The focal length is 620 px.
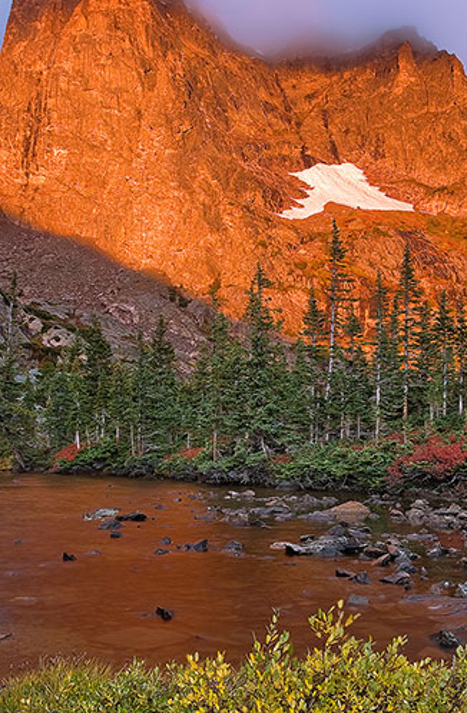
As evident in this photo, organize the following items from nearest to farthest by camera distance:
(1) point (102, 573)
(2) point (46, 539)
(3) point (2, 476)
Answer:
(1) point (102, 573), (2) point (46, 539), (3) point (2, 476)

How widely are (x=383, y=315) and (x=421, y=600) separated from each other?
2485 inches

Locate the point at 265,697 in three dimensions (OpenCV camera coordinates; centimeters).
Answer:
(28, 301, 513)

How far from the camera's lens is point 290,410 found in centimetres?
6070

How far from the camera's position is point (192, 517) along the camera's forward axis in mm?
30460

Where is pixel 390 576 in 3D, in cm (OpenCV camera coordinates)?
(435, 611, 1643)

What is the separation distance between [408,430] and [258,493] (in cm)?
2000

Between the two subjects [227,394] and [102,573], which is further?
[227,394]

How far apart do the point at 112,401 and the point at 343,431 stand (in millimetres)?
26270

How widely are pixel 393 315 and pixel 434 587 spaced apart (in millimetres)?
59307

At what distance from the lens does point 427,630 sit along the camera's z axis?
37.7 feet

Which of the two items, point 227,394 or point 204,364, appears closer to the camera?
point 227,394

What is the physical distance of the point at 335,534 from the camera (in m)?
23.3

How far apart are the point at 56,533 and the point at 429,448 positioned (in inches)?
1068

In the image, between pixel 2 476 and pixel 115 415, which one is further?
pixel 115 415

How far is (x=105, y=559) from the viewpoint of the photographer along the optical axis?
19.9 meters

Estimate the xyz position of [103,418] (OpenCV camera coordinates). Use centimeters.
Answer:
(-1604, 811, 7794)

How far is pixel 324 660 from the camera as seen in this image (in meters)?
5.44

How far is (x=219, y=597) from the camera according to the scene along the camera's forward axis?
14785mm

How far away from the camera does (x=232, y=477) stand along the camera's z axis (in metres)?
50.8

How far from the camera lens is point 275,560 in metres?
19.3

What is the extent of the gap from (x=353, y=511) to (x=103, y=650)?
21035 millimetres

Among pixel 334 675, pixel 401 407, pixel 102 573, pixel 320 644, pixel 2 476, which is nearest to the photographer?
pixel 334 675
